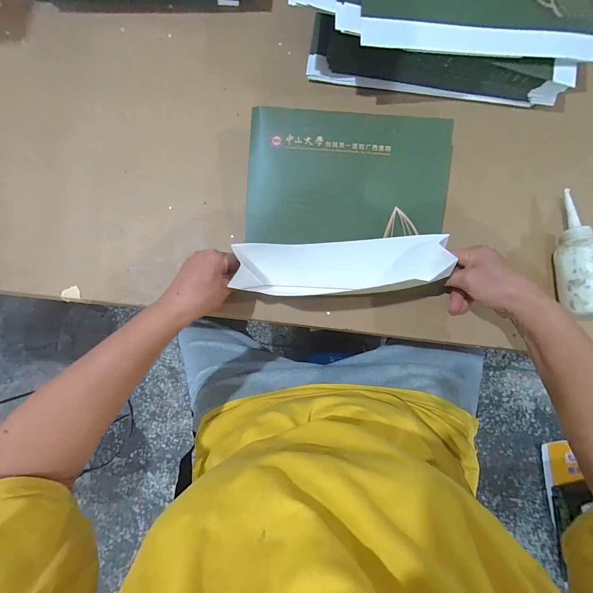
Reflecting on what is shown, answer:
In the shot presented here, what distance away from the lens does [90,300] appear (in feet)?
1.43

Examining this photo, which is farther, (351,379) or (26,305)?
(26,305)

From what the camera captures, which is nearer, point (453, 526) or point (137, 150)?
point (453, 526)

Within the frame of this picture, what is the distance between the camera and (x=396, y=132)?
385 millimetres

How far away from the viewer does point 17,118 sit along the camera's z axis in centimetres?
43.6

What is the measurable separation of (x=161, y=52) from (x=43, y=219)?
1.003 feet

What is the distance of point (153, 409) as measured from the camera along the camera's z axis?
109.0cm

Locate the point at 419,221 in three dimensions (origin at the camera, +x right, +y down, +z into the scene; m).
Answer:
(0.168, -0.103, 0.406)

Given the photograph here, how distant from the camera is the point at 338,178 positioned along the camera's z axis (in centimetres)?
39.9

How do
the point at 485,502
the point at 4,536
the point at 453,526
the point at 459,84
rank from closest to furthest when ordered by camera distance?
the point at 453,526 < the point at 4,536 < the point at 459,84 < the point at 485,502

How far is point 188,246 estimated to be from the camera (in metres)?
0.44

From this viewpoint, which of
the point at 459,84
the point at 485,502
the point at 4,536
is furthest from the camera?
the point at 485,502

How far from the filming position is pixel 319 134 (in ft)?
1.28

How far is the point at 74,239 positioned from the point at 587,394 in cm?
63.0

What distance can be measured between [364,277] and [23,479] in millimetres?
392

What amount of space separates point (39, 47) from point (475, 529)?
0.79 m

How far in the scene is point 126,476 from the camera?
41.70 inches

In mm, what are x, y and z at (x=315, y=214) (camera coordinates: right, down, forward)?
(26, -112, 411)

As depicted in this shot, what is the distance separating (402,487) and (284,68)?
1.775 ft

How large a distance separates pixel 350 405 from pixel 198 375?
1.036ft

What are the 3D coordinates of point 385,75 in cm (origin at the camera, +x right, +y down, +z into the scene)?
(12.6, -31.4, 42.5)

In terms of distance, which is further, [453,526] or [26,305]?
[26,305]

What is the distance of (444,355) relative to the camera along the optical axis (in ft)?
1.58
